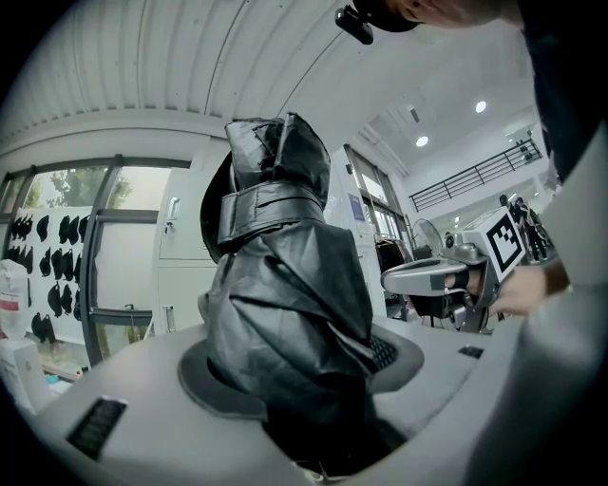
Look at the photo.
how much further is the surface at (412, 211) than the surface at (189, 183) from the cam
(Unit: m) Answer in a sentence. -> The difference in camera distance, the surface at (412, 211) minus the surface at (189, 183), is 4.34 m.
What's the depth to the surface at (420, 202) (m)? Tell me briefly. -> The camera depth at the surface at (420, 202) is 4.78 m.
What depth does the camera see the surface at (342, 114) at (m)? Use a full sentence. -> The distance between the camera and the surface at (342, 114) comes out to 1.17 m.
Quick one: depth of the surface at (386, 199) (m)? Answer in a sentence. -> As far as I can tell, the surface at (386, 199) is 4.04 m from the camera.
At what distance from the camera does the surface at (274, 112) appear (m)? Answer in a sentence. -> Measured from the camera, the surface at (274, 112) is 1.20 m away.
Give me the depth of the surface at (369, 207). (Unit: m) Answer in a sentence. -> The distance from the camera to the surface at (369, 207) is 3.08 m.
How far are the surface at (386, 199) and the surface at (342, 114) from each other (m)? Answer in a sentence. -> In the real scene, the surface at (386, 199) and the surface at (342, 114) are separated by 3.59 m, point to point.
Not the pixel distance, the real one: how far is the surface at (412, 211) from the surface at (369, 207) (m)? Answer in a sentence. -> The estimated distance from the surface at (369, 207) to the surface at (412, 211) is 3.43 m.
